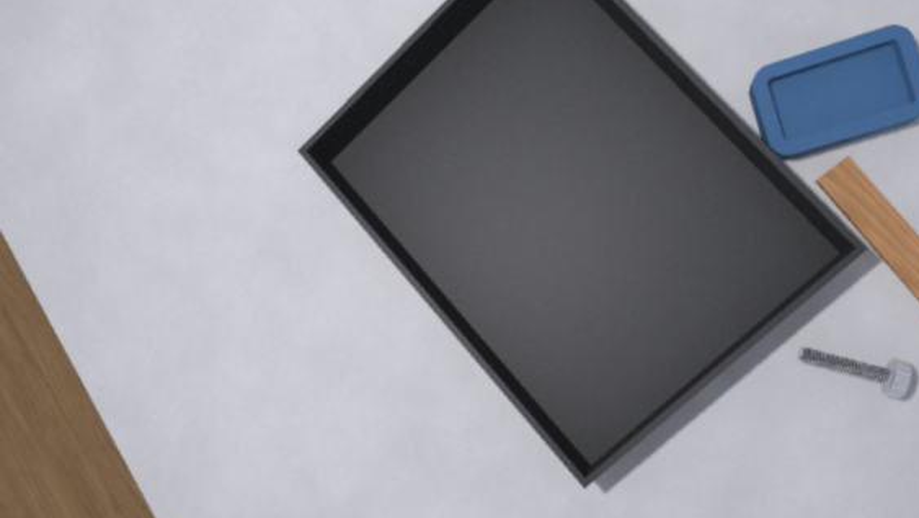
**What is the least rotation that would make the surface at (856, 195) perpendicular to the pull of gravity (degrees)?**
0

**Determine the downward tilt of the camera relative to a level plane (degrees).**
73

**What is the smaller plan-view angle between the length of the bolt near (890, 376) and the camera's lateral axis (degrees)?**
15

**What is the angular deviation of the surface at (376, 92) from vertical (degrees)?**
1

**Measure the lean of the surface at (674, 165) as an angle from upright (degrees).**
90

